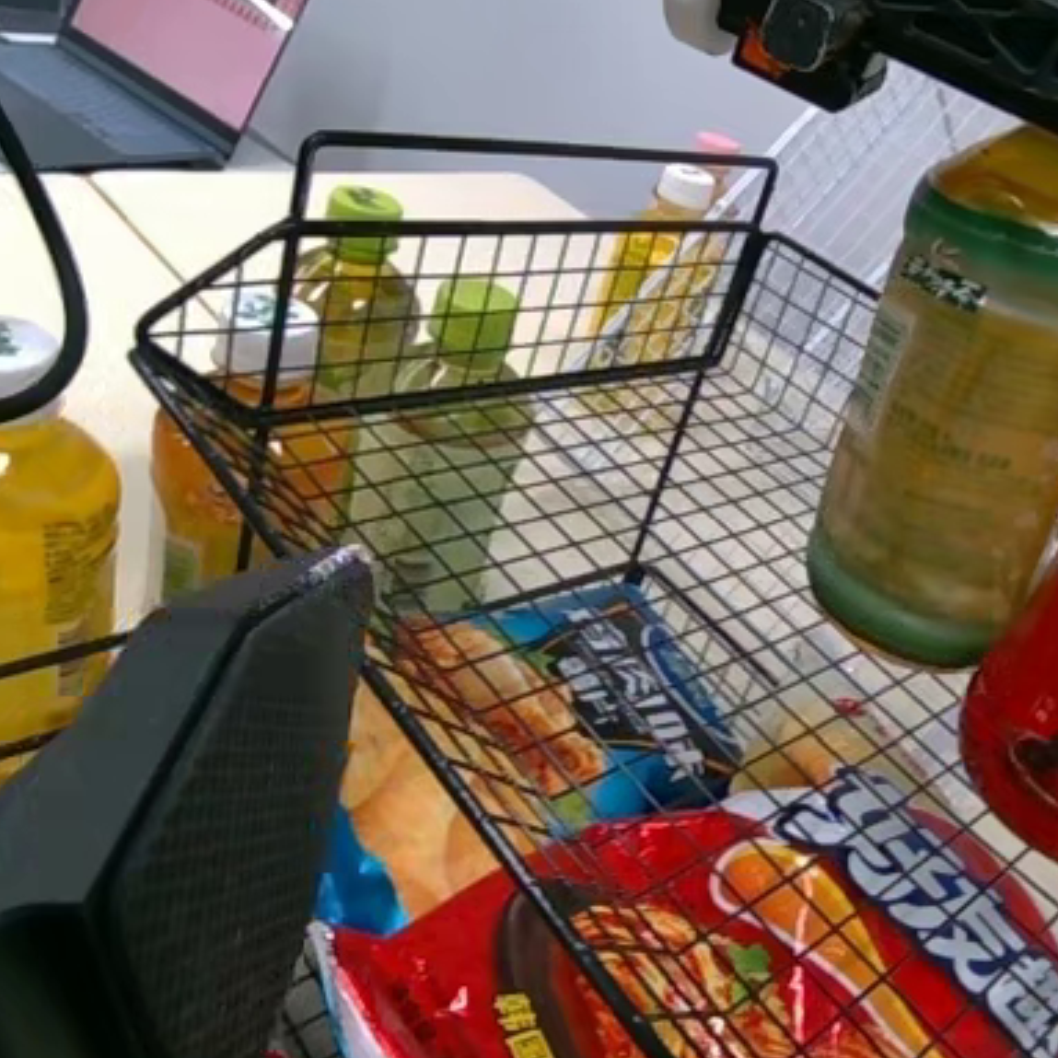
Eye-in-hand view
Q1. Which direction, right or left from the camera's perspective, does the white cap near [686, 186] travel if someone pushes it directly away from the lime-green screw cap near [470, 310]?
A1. Right.

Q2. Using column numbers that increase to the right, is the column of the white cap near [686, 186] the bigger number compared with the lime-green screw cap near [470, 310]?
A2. Yes.

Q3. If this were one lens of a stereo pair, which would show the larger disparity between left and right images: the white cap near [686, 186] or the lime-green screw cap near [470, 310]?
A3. The lime-green screw cap.

